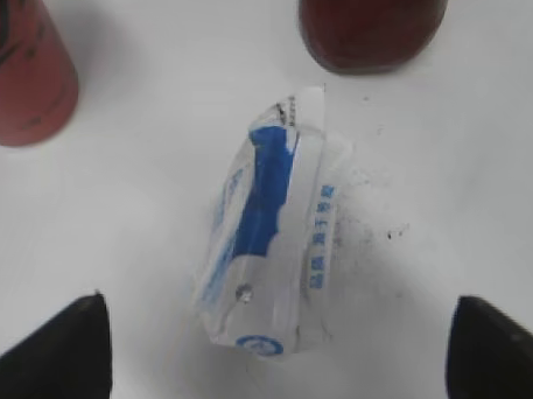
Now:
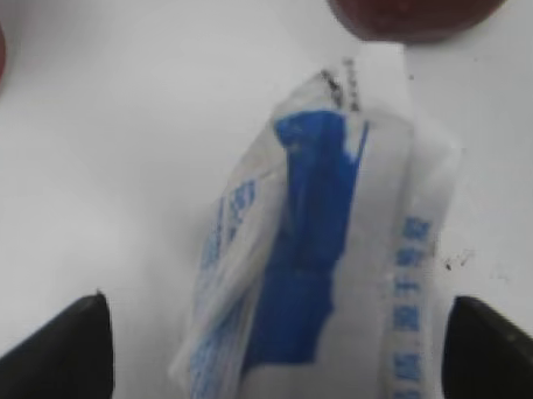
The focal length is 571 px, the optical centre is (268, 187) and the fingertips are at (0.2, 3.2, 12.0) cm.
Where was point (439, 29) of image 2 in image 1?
[382, 64]
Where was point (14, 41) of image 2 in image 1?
[84, 77]
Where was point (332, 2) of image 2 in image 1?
[308, 46]
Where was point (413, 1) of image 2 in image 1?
[359, 46]
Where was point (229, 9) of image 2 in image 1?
[233, 53]
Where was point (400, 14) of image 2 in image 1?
[352, 55]
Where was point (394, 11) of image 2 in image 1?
[347, 53]
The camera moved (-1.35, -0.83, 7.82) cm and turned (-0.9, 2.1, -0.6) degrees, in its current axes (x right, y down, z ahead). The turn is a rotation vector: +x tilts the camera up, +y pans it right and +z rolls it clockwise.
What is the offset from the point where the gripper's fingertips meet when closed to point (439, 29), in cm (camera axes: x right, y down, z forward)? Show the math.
Match in image 1: (382, 64)
Lens distortion: small
Corrected for the turn = (382, 64) rotated by (0.9, -2.1, 0.6) degrees = (362, 57)
Shift in x = 362 - 439 = -77 px
Pixels from centre = 362 - 268 = 94 px
Depth = (focal length * move right - pixels from centre * move ahead) / shift = (571 * (-1.35) - 94 * 7.82) / (-77) = (-770.85 - 735.08) / (-77) = -1505.93 / (-77) = 19.6 cm
Right of the camera = (x - centre x) * depth / focal length = (439 - 268) * 19.6 / 571 = 5.9 cm
Down from the camera = (y - centre y) * depth / focal length = (29 - 187) * 19.6 / 571 = -5.4 cm
From the fingertips = (right, down, depth) - fingertips = (5.9, -5.4, 19.6) - (0.2, 3.2, 12.0) = (5.7, -8.6, 7.6) cm
Between the fingers? no
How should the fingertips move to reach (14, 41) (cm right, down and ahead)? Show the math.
Match in image 1: (84, 77)
Lens distortion: small
Corrected for the turn = (84, 77) rotated by (0.9, -2.1, 0.6) degrees = (61, 64)
Shift in x = 61 - 14 = 47 px
Pixels from centre = 61 - 268 = -207 px
Depth = (focal length * move right - pixels from centre * move ahead) / shift = (571 * (-1.35) - (-207) * 7.82) / 47 = (-770.85 - (-1618.74)) / 47 = 847.89 / 47 = 18.0 cm
Right of the camera = (x - centre x) * depth / focal length = (14 - 268) * 18.0 / 571 = -8.0 cm
Down from the camera = (y - centre y) * depth / focal length = (41 - 187) * 18.0 / 571 = -4.6 cm
From the fingertips = (right, down, depth) - fingertips = (-8.0, -4.6, 18.0) - (0.2, 3.2, 12.0) = (-8.2, -7.8, 6.0) cm
Between the fingers? no
